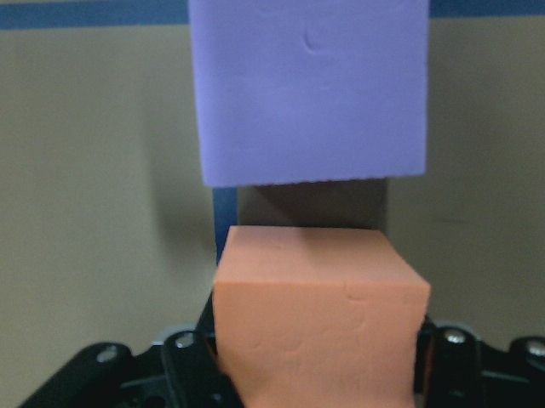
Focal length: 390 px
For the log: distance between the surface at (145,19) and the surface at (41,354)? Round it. roughly 0.15 metres
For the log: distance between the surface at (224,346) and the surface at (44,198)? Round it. roughly 0.10 metres
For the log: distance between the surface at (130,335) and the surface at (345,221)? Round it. roughly 0.10 metres
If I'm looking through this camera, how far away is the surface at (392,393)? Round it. roughly 0.12 metres
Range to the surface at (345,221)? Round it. roughly 0.16 metres
